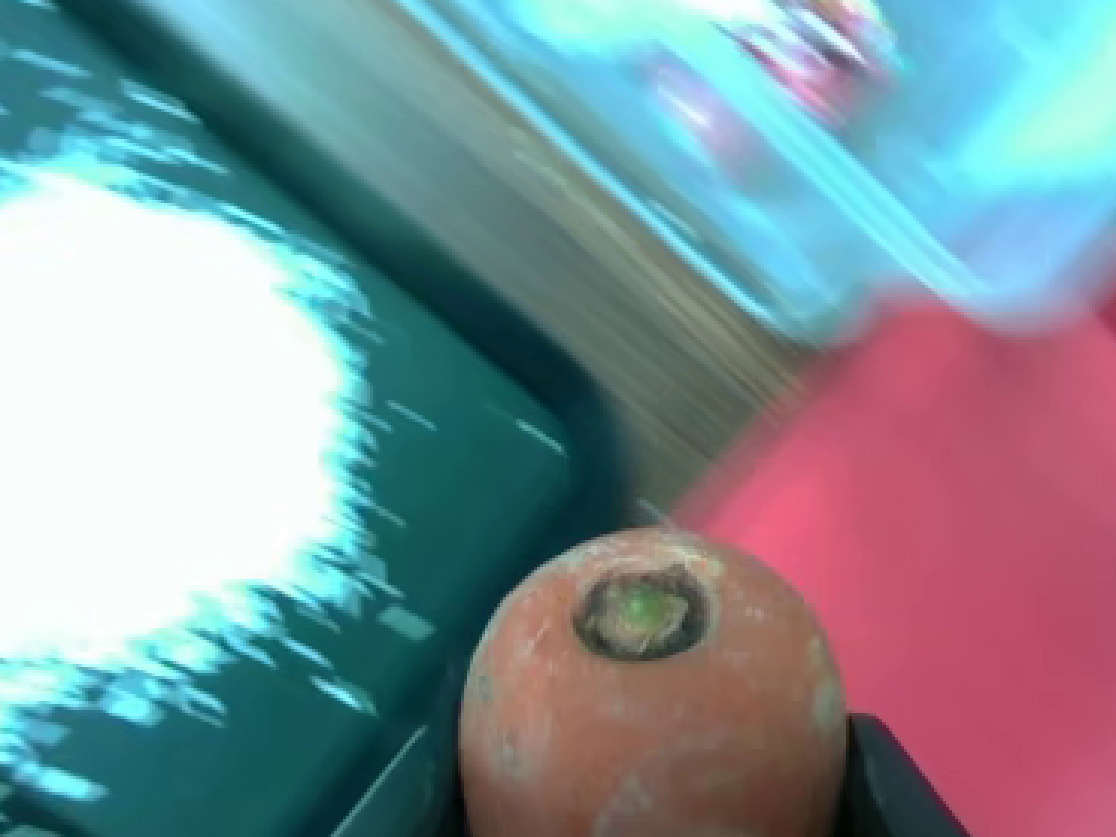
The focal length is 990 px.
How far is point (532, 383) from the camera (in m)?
0.259
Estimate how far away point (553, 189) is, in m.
0.260
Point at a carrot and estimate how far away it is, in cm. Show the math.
Position in the image: (653, 711)
Endpoints: (462, 747), (844, 747)
Size in pixels = 844 - 462 = 382 px
True size ≈ 3.2 cm
Depth = focal length · true size / size in pixels = 990 · 3.2 / 382 = 8.3 cm
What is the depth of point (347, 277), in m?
0.247
